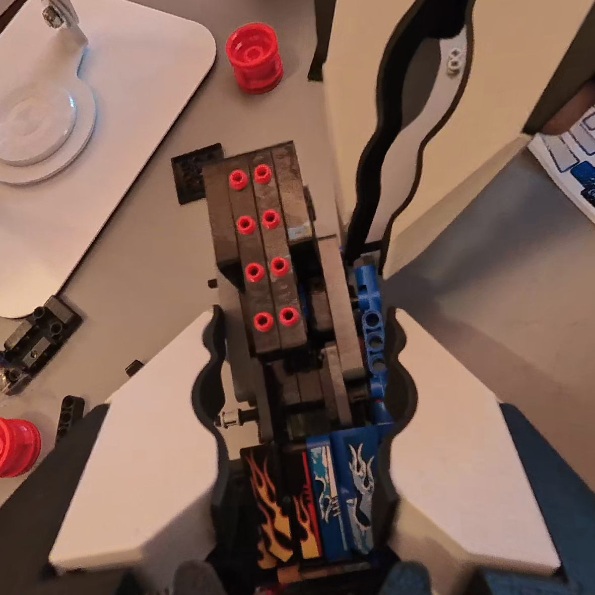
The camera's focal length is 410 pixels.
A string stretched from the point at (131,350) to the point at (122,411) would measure 15cm.
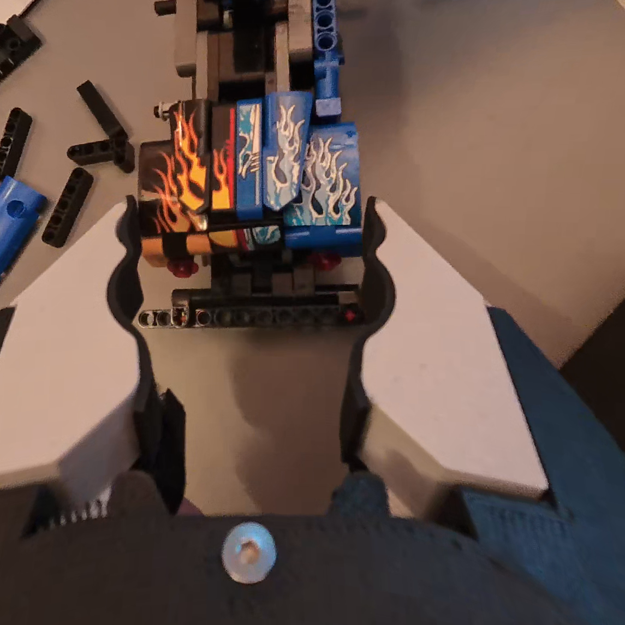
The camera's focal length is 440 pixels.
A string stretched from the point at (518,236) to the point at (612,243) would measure 3cm.
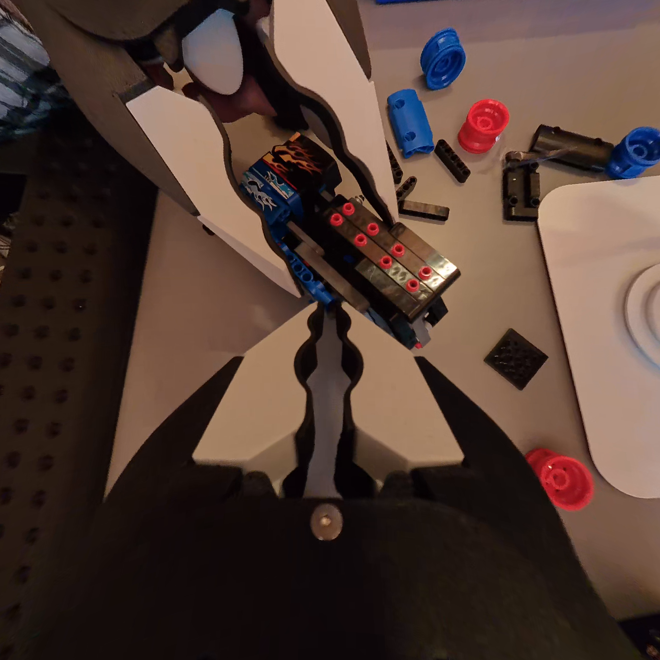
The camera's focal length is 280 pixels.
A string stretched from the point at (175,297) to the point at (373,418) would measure 20cm.
